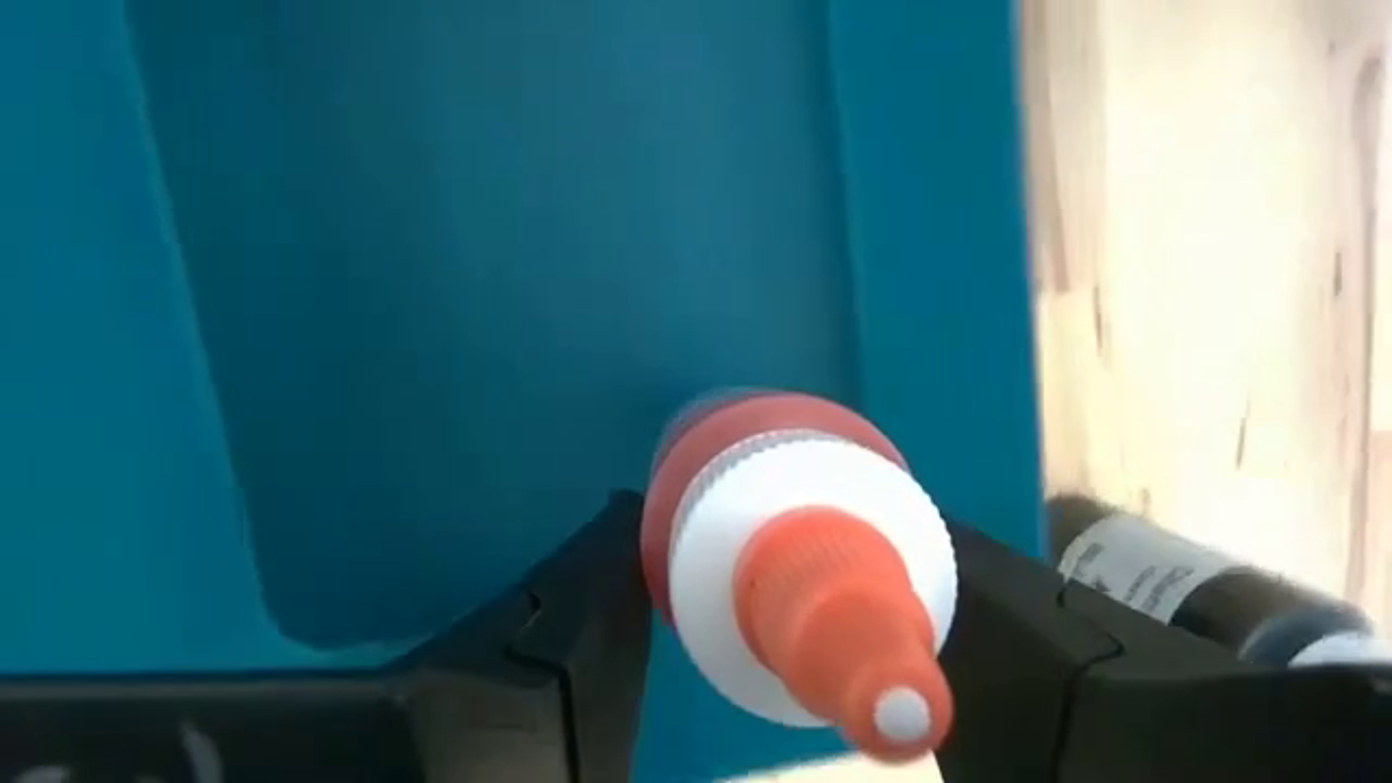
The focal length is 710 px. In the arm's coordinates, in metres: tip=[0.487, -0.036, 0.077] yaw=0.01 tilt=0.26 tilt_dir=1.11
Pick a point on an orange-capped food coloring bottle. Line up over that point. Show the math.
Orange-capped food coloring bottle: at (799, 564)
Spot straight below the gripper: (767, 515)
Offset right in the image ≈ -0.006 m (measured in the arm's xy plane; from this camera angle, the point appears right of the landing spot)
Offset up in the image ≈ 0.007 m (measured in the arm's xy plane; from this camera angle, the point appears below the landing spot)
Image right, in the arm's axes = (cos(yaw), sin(yaw)) = (cos(0.01), sin(0.01)) = (1.000, 0.010)
Image up, in the arm's axes = (-sin(yaw), cos(yaw)) = (-0.010, 1.000)
Move = offset right * image right + offset up * image up = -0.006 * (1.000, 0.010) + 0.007 * (-0.010, 1.000) = (-0.006, 0.007) m
Target = tip + move = (0.487, -0.036) + (-0.006, 0.007) = (0.481, -0.029) m
Length of the move = sqrt((-0.006)^2 + 0.007^2) = 0.009 m
Lined up to begin with (within 0.02 m)? 0.009 < 0.02, so yes
